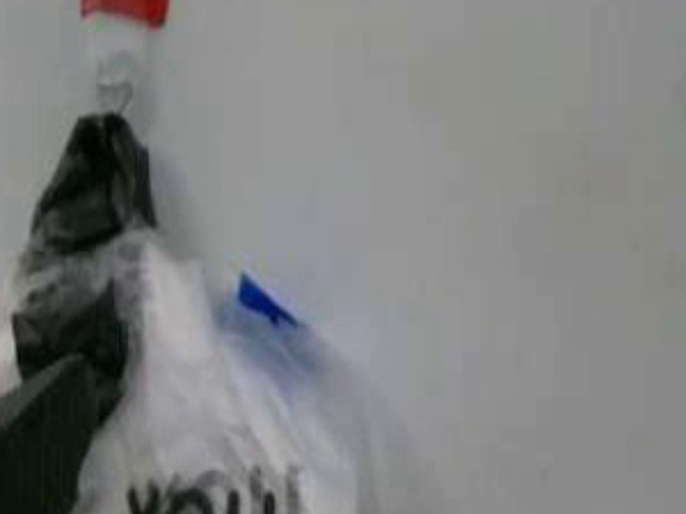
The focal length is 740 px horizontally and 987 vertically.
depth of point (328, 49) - 41.7 cm
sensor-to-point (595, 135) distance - 38.2 cm
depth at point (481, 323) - 38.5 cm
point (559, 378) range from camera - 37.4 cm
